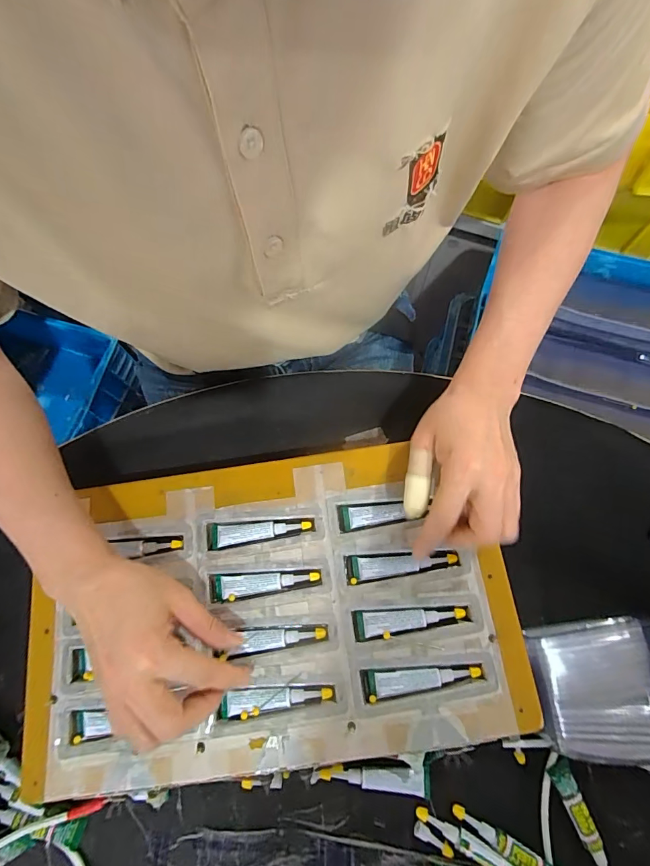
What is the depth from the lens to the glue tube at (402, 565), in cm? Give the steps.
Edge pixels: (346, 570), (459, 563)
Actual span across the line of sight ≈ 9.2 cm
Span in pixels = √((459 - 346)² + (570 - 563)²) = 113 px
Focal length ≈ 400 px
Depth = focal length · actual span / span in pixels = 400 · 9.2 / 113 = 32.6 cm
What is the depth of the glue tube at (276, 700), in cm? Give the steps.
Edge pixels: (217, 711), (333, 687)
Actual span across the line of sight ≈ 9.1 cm
Span in pixels = √((333 - 217)² + (711 - 687)²) = 118 px
Depth = focal length · actual span / span in pixels = 400 · 9.1 / 118 = 30.8 cm
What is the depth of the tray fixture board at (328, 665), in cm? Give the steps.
Edge pixels: (26, 672), (516, 606)
Actual span across the line of sight ≈ 39.8 cm
Span in pixels = √((516 - 26)² + (672 - 606)²) = 494 px
Depth = focal length · actual span / span in pixels = 400 · 39.8 / 494 = 32.2 cm
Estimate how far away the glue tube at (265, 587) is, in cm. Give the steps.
Edge pixels: (208, 589), (321, 583)
Actual span across the line of sight ≈ 9.3 cm
Span in pixels = √((321 - 208)² + (589 - 583)²) = 113 px
Depth = focal length · actual span / span in pixels = 400 · 9.3 / 113 = 32.9 cm
